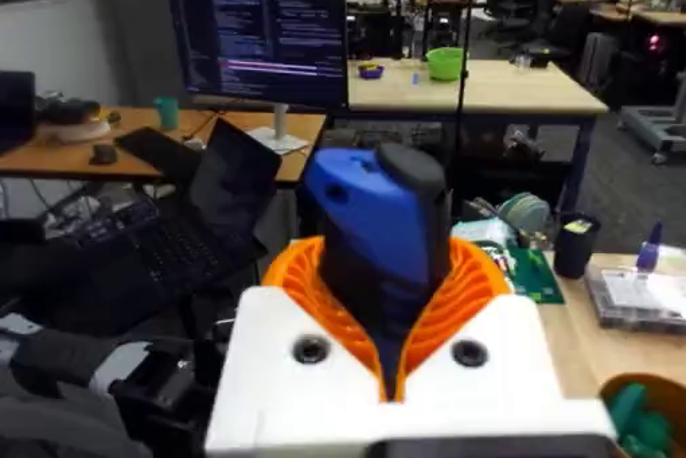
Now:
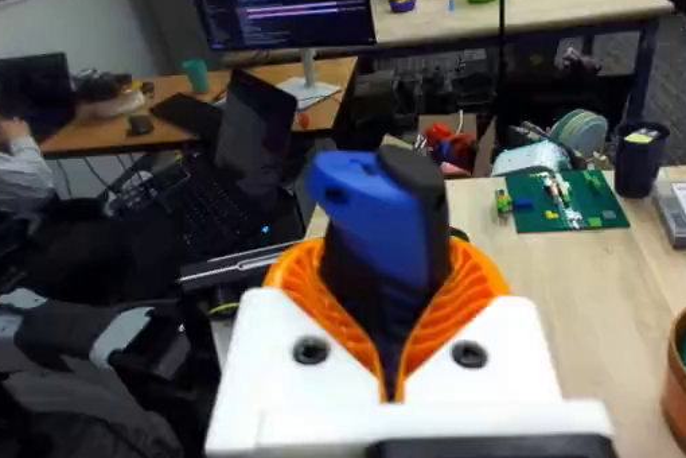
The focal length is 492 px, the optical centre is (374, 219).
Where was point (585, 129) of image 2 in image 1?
[530, 212]
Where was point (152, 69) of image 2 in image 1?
[116, 99]
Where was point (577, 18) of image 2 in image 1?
[526, 107]
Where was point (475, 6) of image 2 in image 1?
[436, 83]
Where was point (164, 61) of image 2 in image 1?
[129, 93]
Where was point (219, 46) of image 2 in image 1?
[196, 89]
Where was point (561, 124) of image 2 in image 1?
[509, 204]
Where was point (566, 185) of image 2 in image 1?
[513, 261]
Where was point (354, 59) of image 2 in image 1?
[322, 117]
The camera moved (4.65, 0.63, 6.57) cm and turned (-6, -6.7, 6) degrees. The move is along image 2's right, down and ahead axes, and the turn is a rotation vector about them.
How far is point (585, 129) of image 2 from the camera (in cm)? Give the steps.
Same point in image 1: (530, 212)
Lens distortion: small
Corrected for the turn = (530, 212) rotated by (6, 6.7, -6) degrees = (593, 138)
Disparity in y = 138 − 129 = 9 px, too small to triangulate
Depth ≈ 103.6 cm
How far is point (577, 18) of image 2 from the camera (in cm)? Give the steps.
Same point in image 1: (526, 107)
Lens distortion: small
Corrected for the turn = (526, 107) rotated by (6, 6.7, -6) degrees = (581, 25)
Disparity in y = 25 − 18 = 7 px, too small to triangulate
Depth ≈ 200.8 cm
